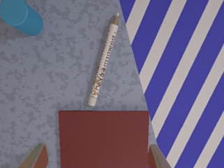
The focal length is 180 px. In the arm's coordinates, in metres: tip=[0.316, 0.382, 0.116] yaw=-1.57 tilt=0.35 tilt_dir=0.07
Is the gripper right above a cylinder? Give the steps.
Cylinder: pixel (20, 15)
Where the gripper would land: (104, 122)
Gap right in the picture: about -0.076 m
Gap up in the picture: about 0.107 m
Picture right, in the arm's axes = (cos(yaw), sin(yaw)) = (cos(-1.57), sin(-1.57)) = (0.001, -1.000)
Picture up, in the arm's axes = (-sin(yaw), cos(yaw)) = (1.000, 0.001)
Move = gap right * picture right + gap up * picture up = -0.076 * (0.001, -1.000) + 0.107 * (1.000, 0.001) = (0.107, 0.076) m
Target = tip + move = (0.316, 0.382) + (0.107, 0.076) = (0.423, 0.458) m
Distance to move = sqrt(0.107^2 + 0.076^2) = 0.131 m
Lined up (within 0.02 m)? 0.131 >= 0.02, so no
